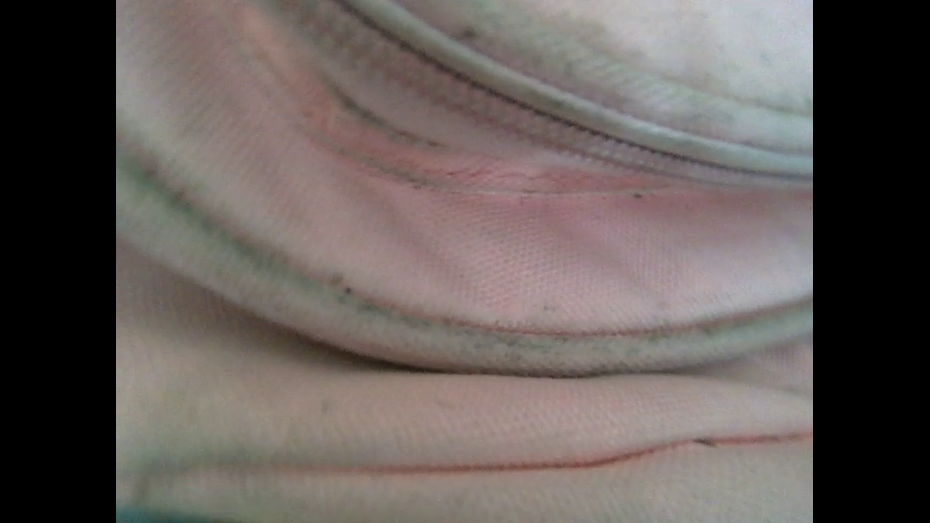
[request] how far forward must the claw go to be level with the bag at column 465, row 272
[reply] 33 millimeters.
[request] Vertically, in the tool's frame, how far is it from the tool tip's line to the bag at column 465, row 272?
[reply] Jog 19 millimeters up.
